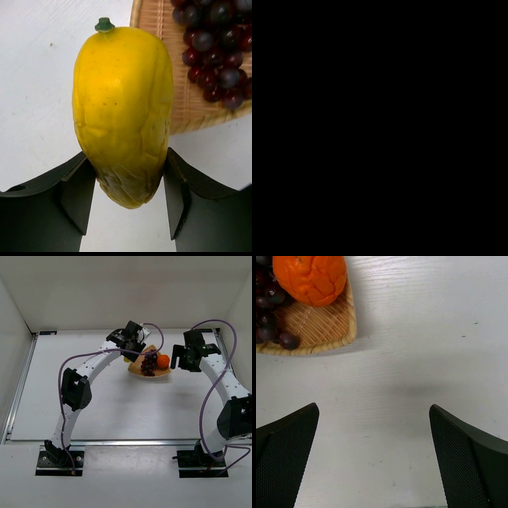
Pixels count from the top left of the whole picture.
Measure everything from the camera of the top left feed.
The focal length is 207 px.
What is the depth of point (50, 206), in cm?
6.7
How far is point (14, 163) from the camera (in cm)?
33.5
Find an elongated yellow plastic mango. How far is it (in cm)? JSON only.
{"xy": [123, 100], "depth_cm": 8.0}
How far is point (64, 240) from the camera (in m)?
0.082
